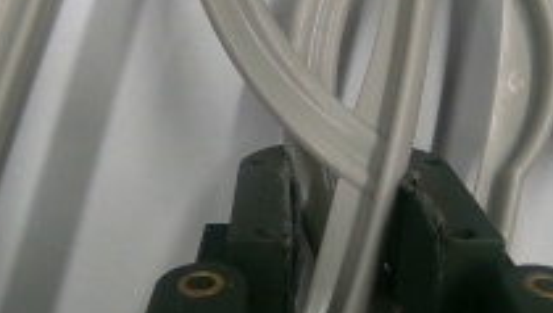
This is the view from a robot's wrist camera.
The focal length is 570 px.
Prompt: Using depth, how far is pixel <264, 72> from pixel <127, 235>?
Response: Around 53 millimeters

Prompt: Checking: how far is pixel <72, 259> from my camera right now?
Response: Around 121 millimeters

Prompt: Checking: how far is pixel <264, 72> from my camera right now?
Response: Around 90 millimeters

Prompt: Give me the depth of pixel <127, 235>.
Response: Around 122 millimeters

Prompt: Is pixel <533, 35> farther from the camera than pixel <467, 301>, or is it the other way around?
Response: Pixel <533, 35>

